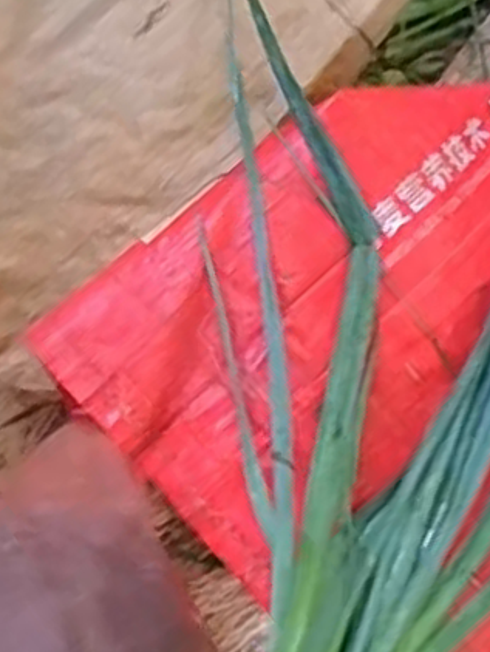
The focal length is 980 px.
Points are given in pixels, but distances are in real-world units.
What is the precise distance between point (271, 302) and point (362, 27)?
20.1 centimetres

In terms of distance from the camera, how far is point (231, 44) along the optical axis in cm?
58.4

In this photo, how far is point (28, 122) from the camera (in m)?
0.606

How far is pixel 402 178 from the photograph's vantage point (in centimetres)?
55.4

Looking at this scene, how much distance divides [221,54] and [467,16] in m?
0.190

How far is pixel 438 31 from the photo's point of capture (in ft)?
2.203

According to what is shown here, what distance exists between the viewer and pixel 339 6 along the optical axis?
607 mm

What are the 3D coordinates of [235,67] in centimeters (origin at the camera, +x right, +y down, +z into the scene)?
(-0.6, -14.9, 56.6)

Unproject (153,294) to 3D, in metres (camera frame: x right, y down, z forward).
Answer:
(-0.051, -0.018, 0.535)

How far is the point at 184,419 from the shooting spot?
53.0cm

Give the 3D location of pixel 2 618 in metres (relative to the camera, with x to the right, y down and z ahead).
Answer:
(-0.090, 0.109, 0.358)

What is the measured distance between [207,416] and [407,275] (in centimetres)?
13.1

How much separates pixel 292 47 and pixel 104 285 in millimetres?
186

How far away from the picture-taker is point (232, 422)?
0.525m

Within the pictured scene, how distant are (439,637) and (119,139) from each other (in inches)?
13.19

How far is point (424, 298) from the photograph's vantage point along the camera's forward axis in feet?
1.768

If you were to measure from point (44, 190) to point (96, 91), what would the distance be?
70 millimetres

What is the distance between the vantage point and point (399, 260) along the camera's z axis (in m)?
0.545
